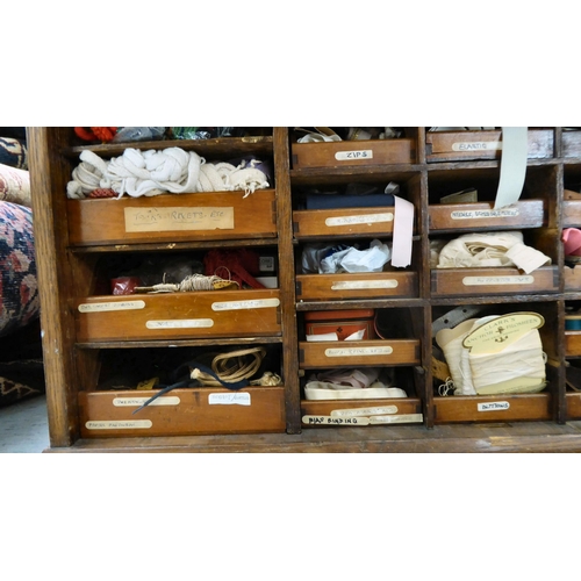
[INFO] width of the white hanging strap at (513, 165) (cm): 4.1
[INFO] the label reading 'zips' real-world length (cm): 6.3
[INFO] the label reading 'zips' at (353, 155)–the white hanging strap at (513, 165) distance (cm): 26.2
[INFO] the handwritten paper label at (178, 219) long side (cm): 18.1
